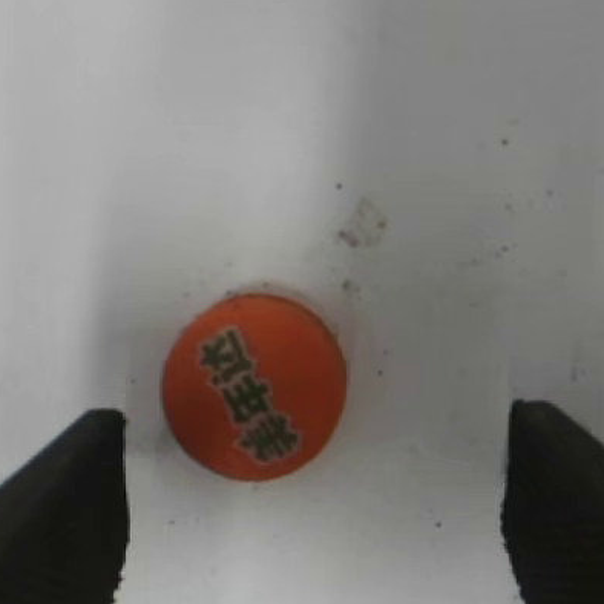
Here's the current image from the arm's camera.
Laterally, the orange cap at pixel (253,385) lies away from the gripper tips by 1.0cm to the left.
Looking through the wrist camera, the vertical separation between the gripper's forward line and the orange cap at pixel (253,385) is 1.6cm up.
